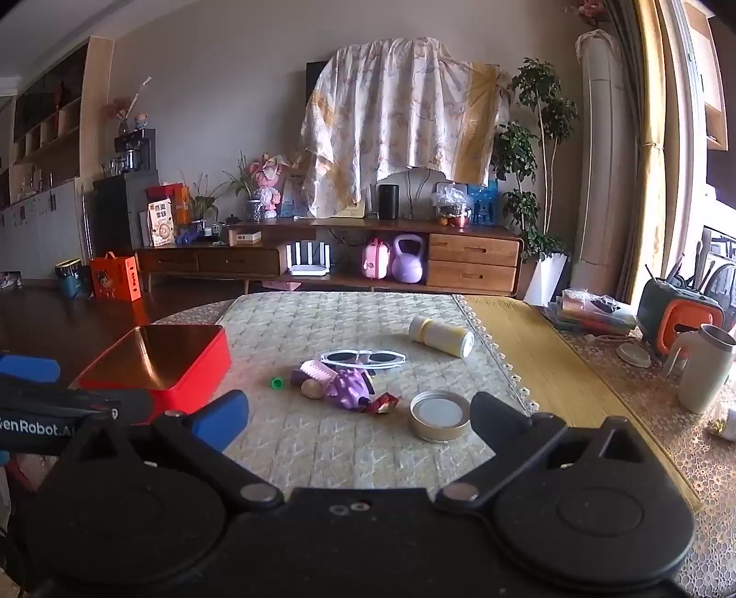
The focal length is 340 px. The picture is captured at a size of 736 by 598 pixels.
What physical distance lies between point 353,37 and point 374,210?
3.833 feet

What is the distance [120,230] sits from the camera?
1.99m

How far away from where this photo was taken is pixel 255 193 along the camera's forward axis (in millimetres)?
1973

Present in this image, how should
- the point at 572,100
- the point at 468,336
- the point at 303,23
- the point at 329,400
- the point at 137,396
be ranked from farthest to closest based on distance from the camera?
1. the point at 303,23
2. the point at 572,100
3. the point at 468,336
4. the point at 329,400
5. the point at 137,396

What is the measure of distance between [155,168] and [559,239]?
9.199ft

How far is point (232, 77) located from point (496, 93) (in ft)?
5.58

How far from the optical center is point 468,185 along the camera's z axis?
1.85m

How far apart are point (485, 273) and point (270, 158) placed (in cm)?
145.3

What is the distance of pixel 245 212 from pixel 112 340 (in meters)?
1.20

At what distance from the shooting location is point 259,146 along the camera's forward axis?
1.98m

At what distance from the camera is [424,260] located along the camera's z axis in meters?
1.82

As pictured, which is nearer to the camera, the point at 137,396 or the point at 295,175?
the point at 137,396

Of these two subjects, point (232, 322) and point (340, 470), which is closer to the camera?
point (340, 470)

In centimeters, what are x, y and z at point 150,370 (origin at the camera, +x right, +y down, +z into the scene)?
(-34.1, 9.2, 47.5)

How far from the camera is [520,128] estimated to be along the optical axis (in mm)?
1513

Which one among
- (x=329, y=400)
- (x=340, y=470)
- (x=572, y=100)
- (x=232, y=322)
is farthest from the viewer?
(x=572, y=100)

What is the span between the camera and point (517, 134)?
1.50m

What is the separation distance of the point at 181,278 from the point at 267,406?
90.83 inches

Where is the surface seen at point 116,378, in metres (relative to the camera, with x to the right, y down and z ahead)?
(-0.385, 0.101, 0.432)

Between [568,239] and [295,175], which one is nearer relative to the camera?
[568,239]

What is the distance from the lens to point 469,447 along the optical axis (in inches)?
13.94

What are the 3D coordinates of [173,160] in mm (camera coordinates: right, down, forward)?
(-1395, -1139, 2091)

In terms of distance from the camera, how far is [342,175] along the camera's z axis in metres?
1.89
